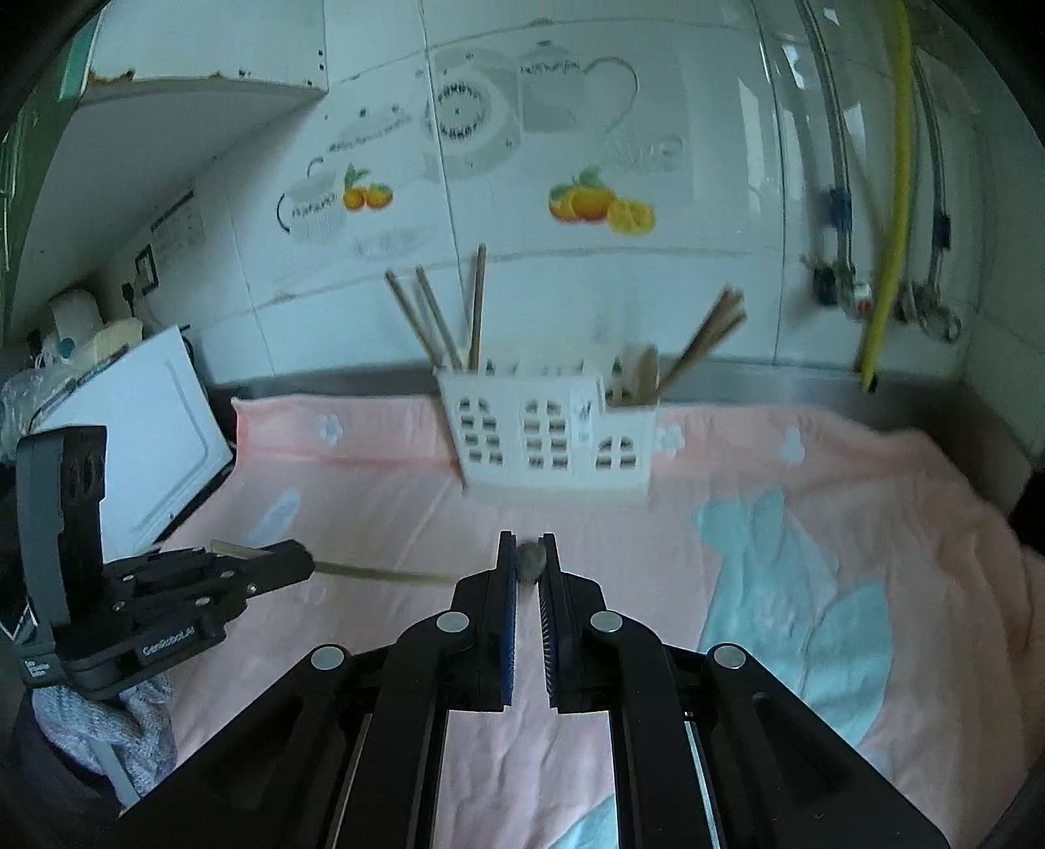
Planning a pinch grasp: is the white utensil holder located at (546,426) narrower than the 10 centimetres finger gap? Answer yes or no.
no
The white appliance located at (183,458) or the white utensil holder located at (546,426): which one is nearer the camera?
The white utensil holder, I think.
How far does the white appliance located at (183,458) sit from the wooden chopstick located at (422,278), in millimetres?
About 445 millimetres, straight-line.
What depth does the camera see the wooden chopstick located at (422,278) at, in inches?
About 15.2 inches.
